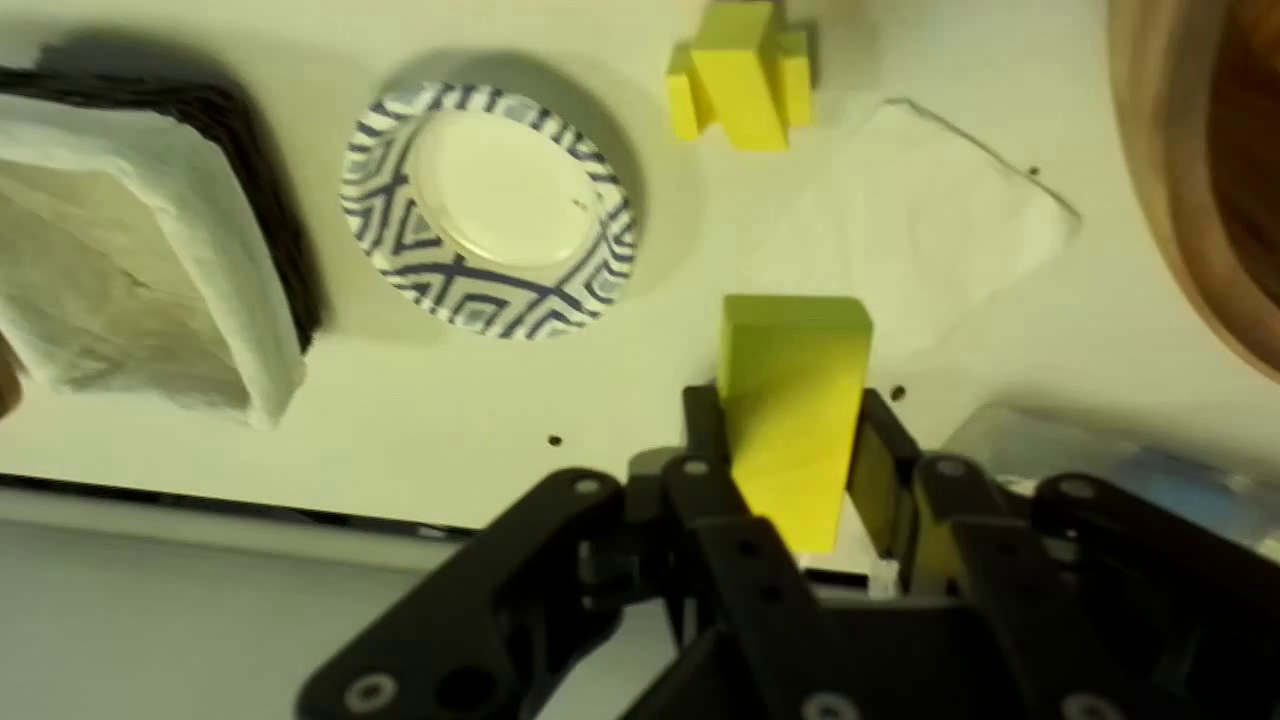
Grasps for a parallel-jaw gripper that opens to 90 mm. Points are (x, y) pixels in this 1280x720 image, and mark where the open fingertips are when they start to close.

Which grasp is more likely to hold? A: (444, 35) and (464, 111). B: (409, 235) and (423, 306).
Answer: A

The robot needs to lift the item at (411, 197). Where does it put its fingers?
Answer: [[340, 86], [463, 148]]

